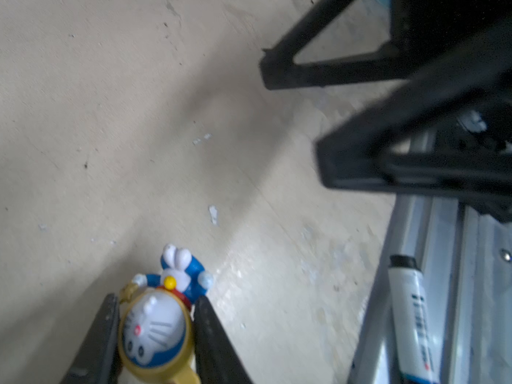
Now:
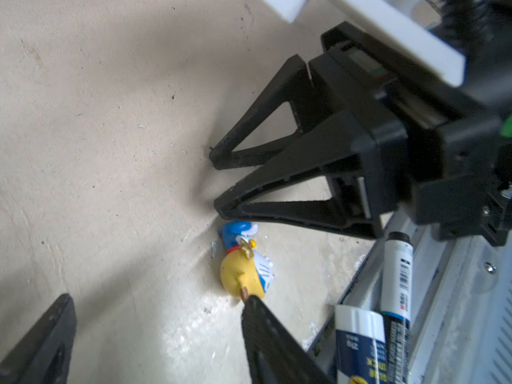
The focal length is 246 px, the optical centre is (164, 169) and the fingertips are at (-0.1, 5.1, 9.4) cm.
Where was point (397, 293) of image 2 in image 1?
[417, 347]
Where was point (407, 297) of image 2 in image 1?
[429, 350]
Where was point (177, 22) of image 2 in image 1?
[79, 56]
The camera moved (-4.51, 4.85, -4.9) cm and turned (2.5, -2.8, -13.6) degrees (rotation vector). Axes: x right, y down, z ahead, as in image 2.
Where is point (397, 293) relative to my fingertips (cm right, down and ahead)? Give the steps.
Match in image 1: (417, 347)
Lens distortion: small
With the camera's turn undone = (417, 347) rotated by (-2.5, 2.8, 13.6) degrees = (398, 436)
Parallax in y = 436 - 293 = 143 px
Pixels from centre = 436 - 169 = 267 px
Depth = (focal length * move down - pixels from centre * move ahead) / parallax = (246 * 4.85 - 267 * (-4.9)) / 143 = (1193.1 - (-1308.3)) / 143 = 2501.4 / 143 = 17.5 cm
Right of the camera ≈ 16.7 cm
Down from the camera ≈ 8.3 cm
Offset = (right, down, depth) - fingertips = (16.7, 8.3, 17.5) - (-0.1, 5.1, 9.4) = (16.8, 3.2, 8.1) cm
Is that point where the fingertips would close? no
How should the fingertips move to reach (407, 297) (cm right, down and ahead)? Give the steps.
Match in image 1: (429, 350)
Lens distortion: small
With the camera's turn undone = (429, 350) rotated by (-2.5, 2.8, 13.6) degrees = (411, 443)
Parallax in y = 443 - 297 = 146 px
Pixels from centre = 443 - 169 = 274 px
Depth = (focal length * move down - pixels from centre * move ahead) / parallax = (246 * 4.85 - 274 * (-4.9)) / 146 = (1193.1 - (-1342.6)) / 146 = 2535.7 / 146 = 17.4 cm
Right of the camera ≈ 17.3 cm
Down from the camera ≈ 8.4 cm
Offset = (right, down, depth) - fingertips = (17.3, 8.4, 17.4) - (-0.1, 5.1, 9.4) = (17.4, 3.3, 8.0) cm
Is that point where the fingertips would close? no
